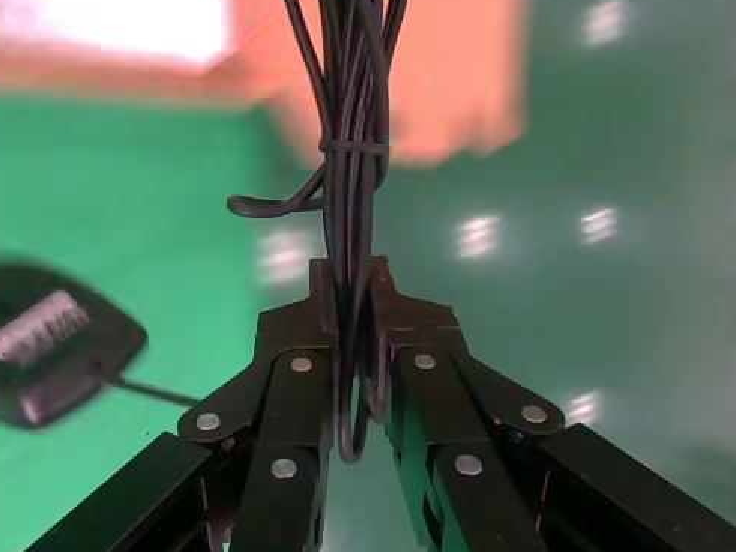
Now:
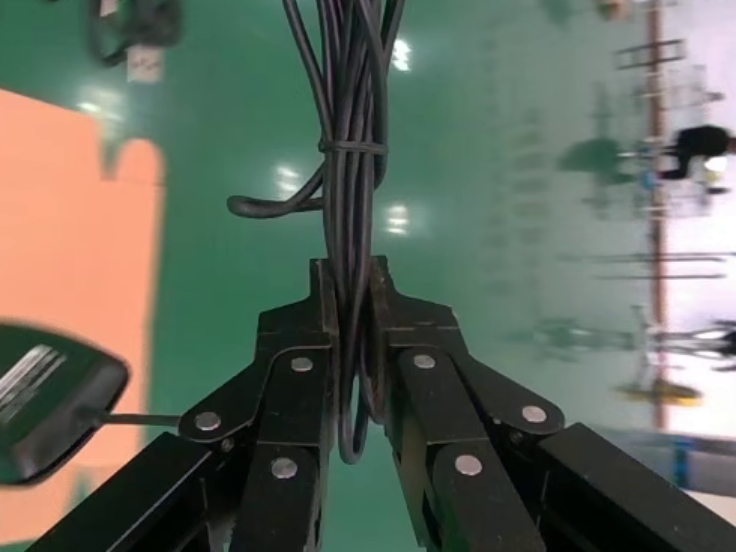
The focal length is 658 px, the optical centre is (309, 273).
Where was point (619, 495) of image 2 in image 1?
on the gripper
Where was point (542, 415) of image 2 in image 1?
on the gripper
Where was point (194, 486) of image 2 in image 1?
on the gripper
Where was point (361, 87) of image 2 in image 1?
moved
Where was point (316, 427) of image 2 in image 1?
on the gripper
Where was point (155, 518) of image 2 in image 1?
on the gripper
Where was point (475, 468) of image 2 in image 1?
on the gripper
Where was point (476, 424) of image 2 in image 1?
on the gripper
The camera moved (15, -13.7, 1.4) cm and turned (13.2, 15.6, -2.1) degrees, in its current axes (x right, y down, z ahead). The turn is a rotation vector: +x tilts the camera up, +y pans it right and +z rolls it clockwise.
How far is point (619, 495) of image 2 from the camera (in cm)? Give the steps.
In image 1: it moves with the camera, so can't triangulate
Depth by eye: about 8.4 cm
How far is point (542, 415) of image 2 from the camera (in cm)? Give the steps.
In image 1: it moves with the camera, so can't triangulate
Depth by eye: about 10.1 cm
